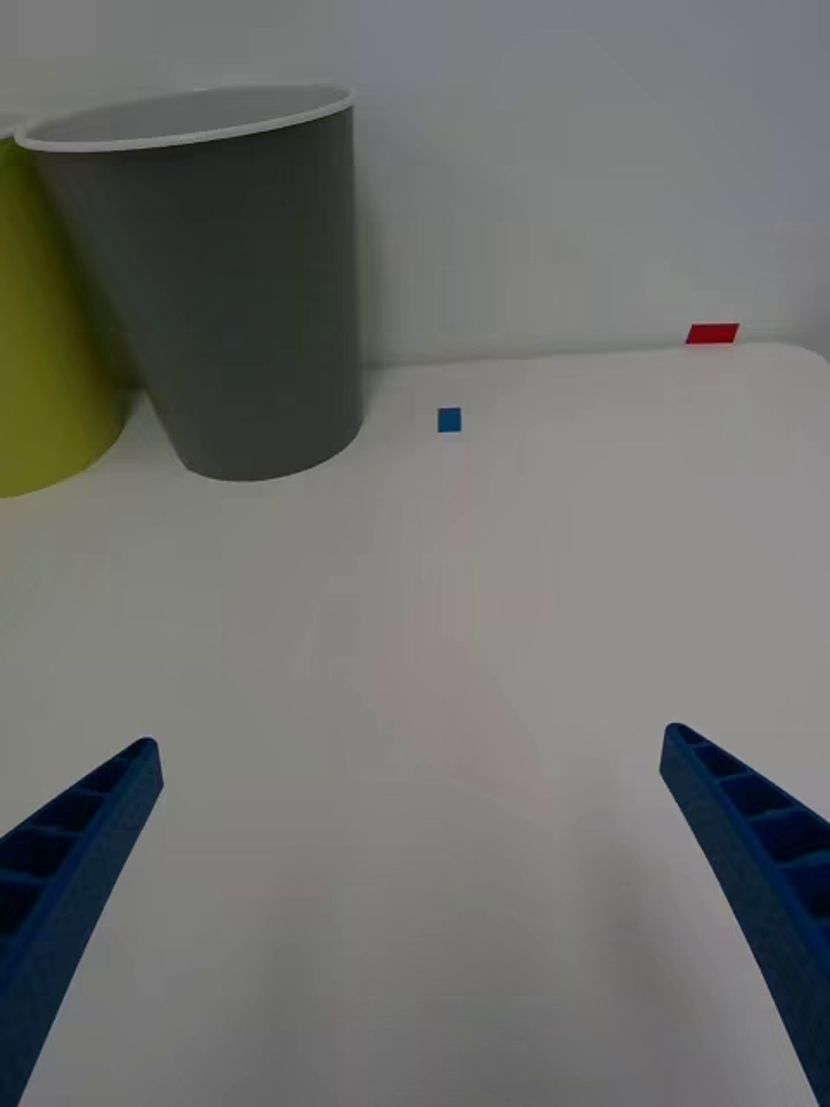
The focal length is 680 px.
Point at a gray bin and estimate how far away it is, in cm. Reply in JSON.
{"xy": [225, 286], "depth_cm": 39.9}
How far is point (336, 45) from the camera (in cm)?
47.1
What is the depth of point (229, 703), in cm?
35.2
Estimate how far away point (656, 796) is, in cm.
29.6
